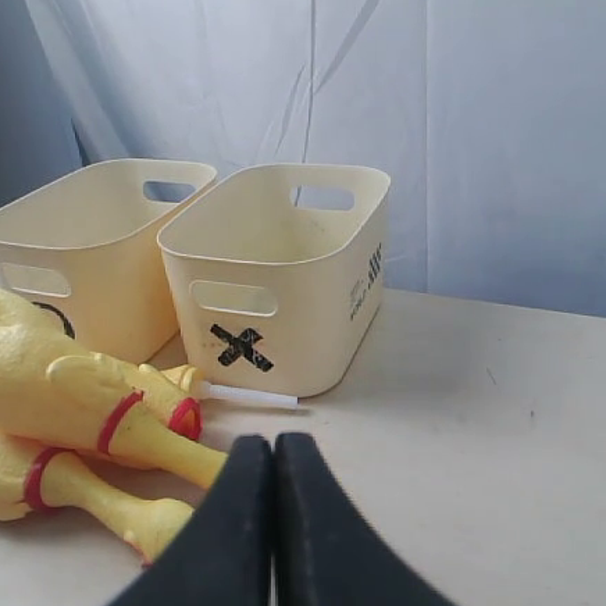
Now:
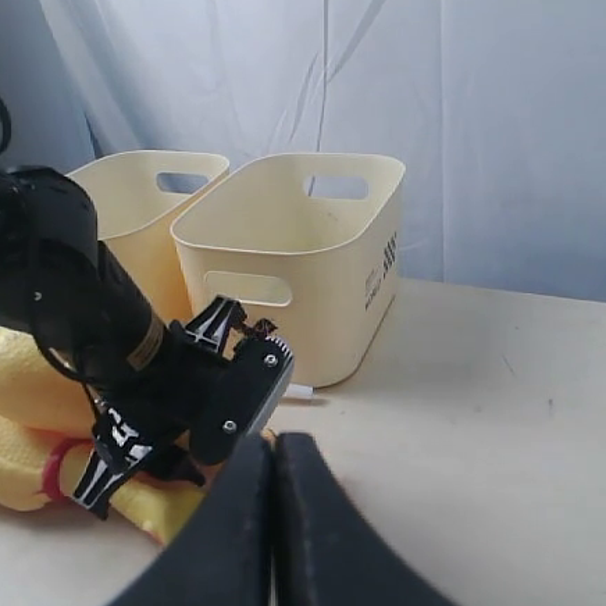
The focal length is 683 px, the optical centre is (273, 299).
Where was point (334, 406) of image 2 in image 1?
[318, 416]
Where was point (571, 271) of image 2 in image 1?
[554, 284]
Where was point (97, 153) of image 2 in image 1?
[84, 161]
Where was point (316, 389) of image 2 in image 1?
[300, 399]
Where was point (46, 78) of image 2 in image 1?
[33, 85]
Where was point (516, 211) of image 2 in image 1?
[499, 224]
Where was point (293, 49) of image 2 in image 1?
[281, 61]
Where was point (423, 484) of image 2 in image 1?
[406, 495]
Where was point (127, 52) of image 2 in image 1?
[115, 60]
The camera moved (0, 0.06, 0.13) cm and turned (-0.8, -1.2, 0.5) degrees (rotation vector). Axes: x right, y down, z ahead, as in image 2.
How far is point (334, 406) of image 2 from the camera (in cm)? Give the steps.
Match in image 1: (318, 416)
Lens distortion: small
Corrected for the turn = (318, 416) rotated by (0.8, 1.2, -0.5) degrees = (333, 406)
Disparity in x = 333 - 334 = -1 px, too small to triangulate
Depth by eye ~ 59.8 cm
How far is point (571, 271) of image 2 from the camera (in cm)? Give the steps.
Match in image 1: (554, 284)
Lens distortion: small
Corrected for the turn = (554, 284) rotated by (0.8, 1.2, -0.5) degrees = (571, 272)
Disparity in y = 272 - 271 = 1 px, too small to triangulate
Depth by eye ~ 82.2 cm
